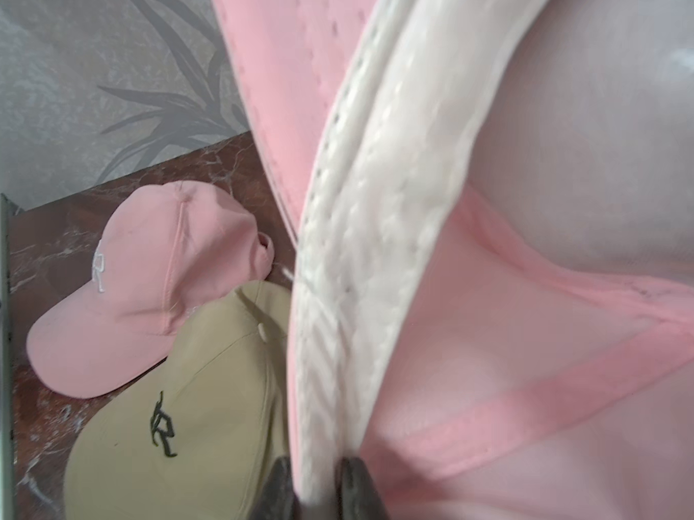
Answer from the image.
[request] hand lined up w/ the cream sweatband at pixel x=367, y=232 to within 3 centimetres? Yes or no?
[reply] no
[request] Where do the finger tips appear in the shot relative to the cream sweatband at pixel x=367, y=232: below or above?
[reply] below
